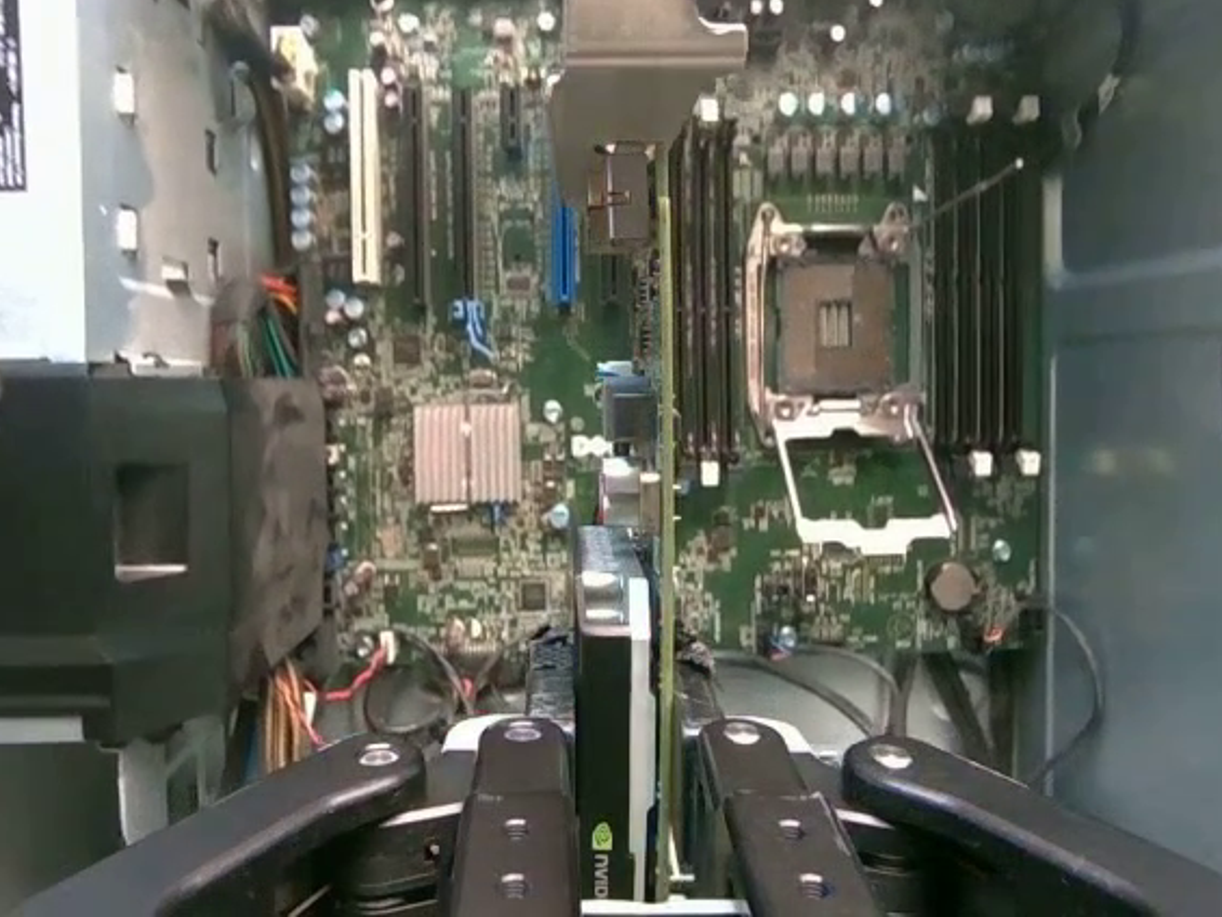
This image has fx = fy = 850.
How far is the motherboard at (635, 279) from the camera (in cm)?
36.6
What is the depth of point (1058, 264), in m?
0.360
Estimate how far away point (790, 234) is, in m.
0.360
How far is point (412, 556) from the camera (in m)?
0.366
